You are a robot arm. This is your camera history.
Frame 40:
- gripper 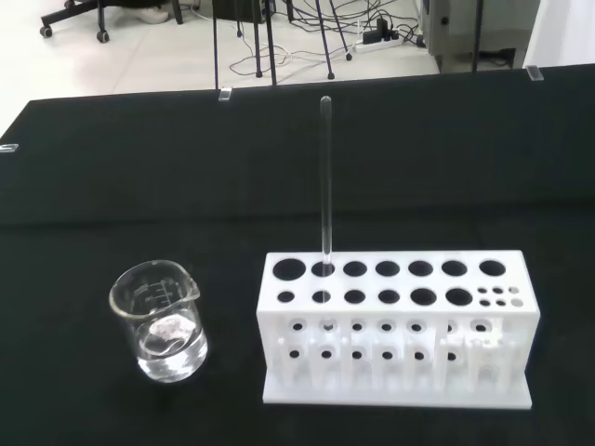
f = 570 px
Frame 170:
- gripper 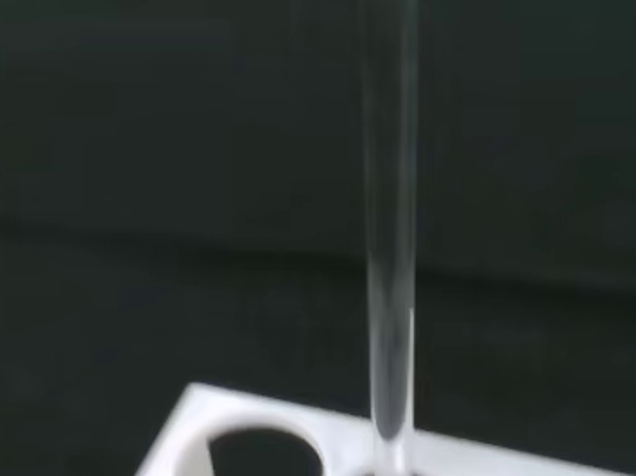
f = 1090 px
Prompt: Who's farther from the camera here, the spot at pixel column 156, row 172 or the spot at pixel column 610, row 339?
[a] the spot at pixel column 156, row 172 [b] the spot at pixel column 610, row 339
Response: [a]

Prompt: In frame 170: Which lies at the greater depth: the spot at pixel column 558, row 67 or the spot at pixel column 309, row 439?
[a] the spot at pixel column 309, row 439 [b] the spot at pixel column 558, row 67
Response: [b]

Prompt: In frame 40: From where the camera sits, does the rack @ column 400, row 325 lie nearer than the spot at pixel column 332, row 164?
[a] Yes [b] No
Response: [a]

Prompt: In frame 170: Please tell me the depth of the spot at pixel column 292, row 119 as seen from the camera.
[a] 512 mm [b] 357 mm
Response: [a]

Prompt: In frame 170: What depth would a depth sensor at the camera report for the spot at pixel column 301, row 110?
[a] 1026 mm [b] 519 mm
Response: [b]

